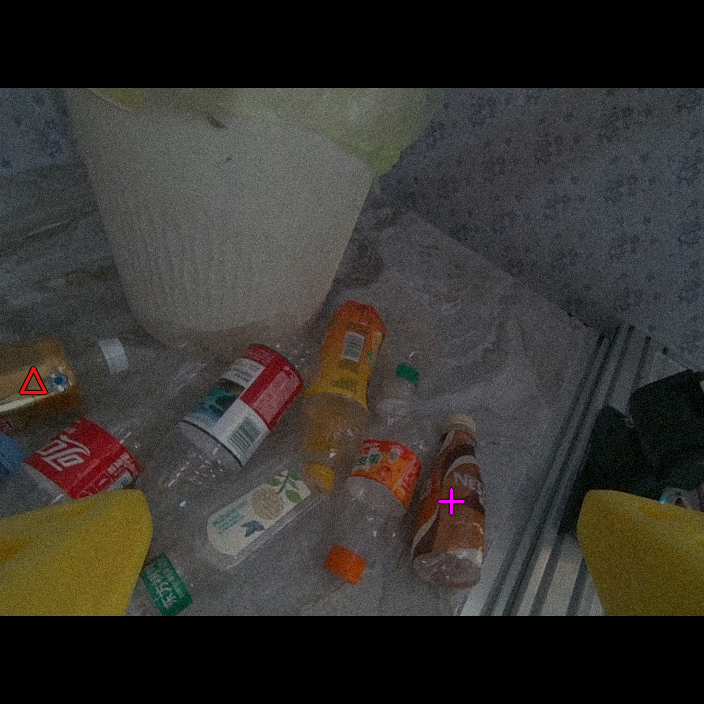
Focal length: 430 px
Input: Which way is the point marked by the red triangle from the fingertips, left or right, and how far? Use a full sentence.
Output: The side-to-side move that centers the gripper on the point marked by the red triangle is 24.9 centimetres left.
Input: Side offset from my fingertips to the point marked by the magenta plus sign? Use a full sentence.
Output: The left/right gap between the gripper fingers and the point marked by the magenta plus sign measures 7.4 centimetres right.
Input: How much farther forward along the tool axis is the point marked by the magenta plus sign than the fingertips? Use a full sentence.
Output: The approach depth from the fingertips to the point marked by the magenta plus sign is about 20.0 centimetres.
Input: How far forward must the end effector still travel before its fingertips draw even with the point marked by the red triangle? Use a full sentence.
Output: Counting only the direction the gripper points, the point marked by the red triangle is ahead of the jaw tips by 21.1 centimetres.
